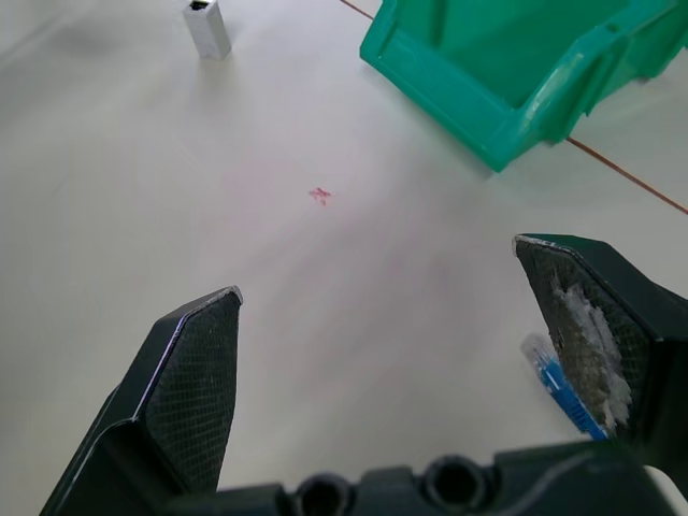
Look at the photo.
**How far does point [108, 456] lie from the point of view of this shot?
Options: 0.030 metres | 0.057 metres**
0.057 metres

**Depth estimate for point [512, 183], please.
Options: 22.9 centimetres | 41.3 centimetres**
22.9 centimetres

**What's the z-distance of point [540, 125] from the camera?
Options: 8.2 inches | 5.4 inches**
8.2 inches

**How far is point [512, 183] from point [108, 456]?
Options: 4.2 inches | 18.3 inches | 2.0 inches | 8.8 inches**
8.8 inches

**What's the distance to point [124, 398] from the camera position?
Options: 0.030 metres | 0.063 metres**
0.063 metres

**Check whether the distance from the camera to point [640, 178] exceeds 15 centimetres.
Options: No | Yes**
Yes

